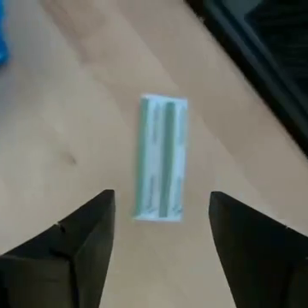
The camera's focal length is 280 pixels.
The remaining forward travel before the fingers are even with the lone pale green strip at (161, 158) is 4.3 inches.
